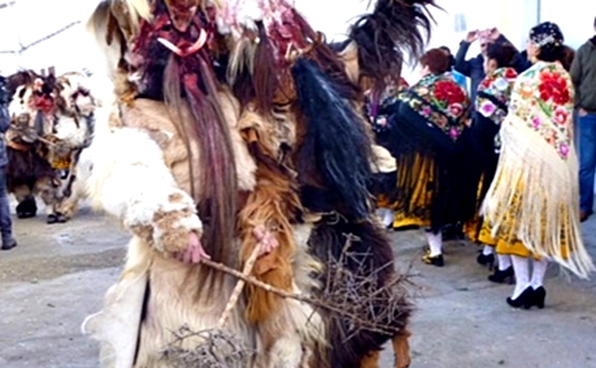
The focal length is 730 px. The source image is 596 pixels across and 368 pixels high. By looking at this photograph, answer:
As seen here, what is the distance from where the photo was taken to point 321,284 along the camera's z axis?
2.72 meters

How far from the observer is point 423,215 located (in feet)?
19.6

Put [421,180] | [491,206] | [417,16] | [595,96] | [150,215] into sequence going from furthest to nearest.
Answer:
[595,96]
[421,180]
[491,206]
[417,16]
[150,215]

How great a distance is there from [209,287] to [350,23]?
1266 mm

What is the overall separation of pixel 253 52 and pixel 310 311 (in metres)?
0.96

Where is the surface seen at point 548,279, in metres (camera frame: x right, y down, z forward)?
(1.89, 0.72, 5.47)

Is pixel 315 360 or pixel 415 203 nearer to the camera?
pixel 315 360

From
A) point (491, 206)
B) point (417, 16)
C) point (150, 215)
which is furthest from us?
point (491, 206)

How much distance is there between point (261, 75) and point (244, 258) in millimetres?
656

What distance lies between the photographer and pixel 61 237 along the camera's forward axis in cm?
815

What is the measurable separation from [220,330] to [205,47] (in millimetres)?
999

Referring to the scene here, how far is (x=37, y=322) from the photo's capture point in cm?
501

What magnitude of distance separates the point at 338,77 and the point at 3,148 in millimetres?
5436

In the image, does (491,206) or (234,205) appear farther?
(491,206)

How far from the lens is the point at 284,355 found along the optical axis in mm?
2582

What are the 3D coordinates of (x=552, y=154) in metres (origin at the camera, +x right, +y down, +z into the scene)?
(1.60, -0.18, 4.62)

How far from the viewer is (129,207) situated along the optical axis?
2403mm

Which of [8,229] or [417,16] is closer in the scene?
[417,16]

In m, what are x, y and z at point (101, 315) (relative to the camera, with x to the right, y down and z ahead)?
(-0.70, 0.47, 2.61)

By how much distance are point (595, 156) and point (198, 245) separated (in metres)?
5.92

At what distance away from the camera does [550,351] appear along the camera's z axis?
4065 mm

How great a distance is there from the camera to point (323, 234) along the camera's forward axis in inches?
111

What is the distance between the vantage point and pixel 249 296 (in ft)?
8.47
